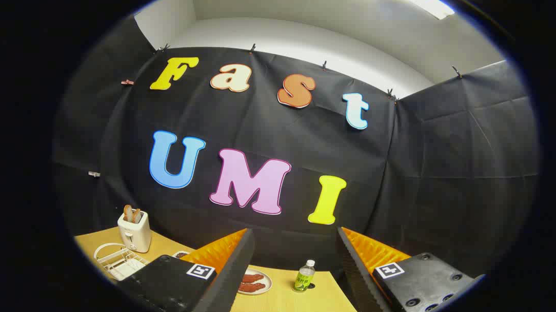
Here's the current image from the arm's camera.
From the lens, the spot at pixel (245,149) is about 811 millimeters away.
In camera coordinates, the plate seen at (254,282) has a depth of 492 millimeters.
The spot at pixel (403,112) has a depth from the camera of 880 millimeters.
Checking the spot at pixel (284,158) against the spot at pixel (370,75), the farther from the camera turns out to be the spot at pixel (370,75).
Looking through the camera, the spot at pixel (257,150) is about 818 millimeters away.
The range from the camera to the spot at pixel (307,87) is 902 millimeters.
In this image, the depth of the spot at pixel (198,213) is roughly 734 millimeters.
